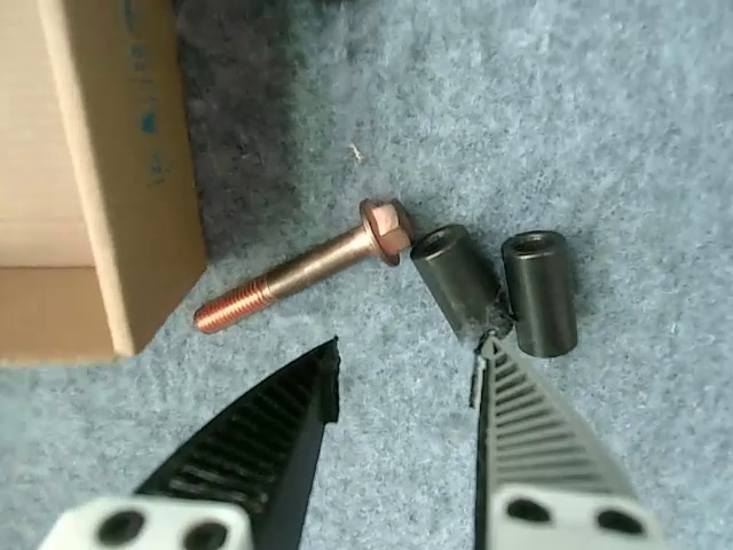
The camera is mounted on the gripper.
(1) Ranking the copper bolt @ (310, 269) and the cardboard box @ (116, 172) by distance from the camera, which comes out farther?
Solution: the copper bolt
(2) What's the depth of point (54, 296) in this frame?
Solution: about 0.146 meters
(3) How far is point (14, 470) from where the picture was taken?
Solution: about 0.203 meters
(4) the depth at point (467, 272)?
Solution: about 0.144 meters
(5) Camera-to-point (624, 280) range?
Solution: about 0.159 meters
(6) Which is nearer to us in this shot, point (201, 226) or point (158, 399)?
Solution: point (201, 226)
